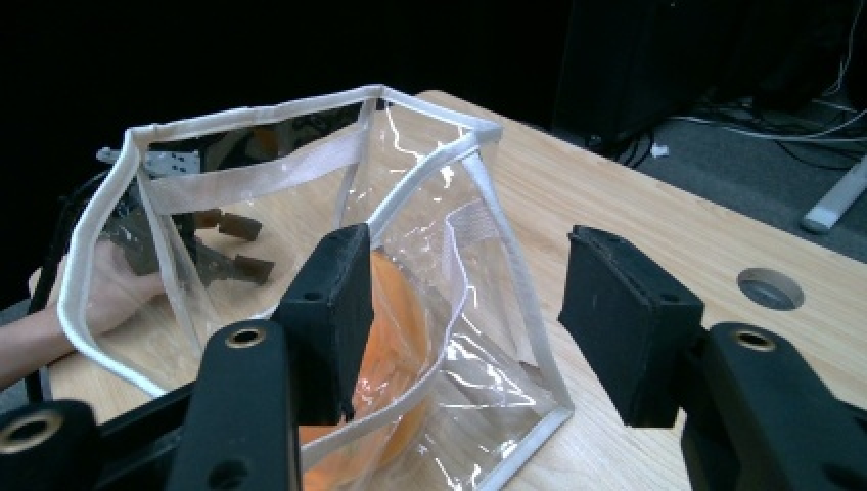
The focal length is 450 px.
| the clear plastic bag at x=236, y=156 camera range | 30.6 centimetres |
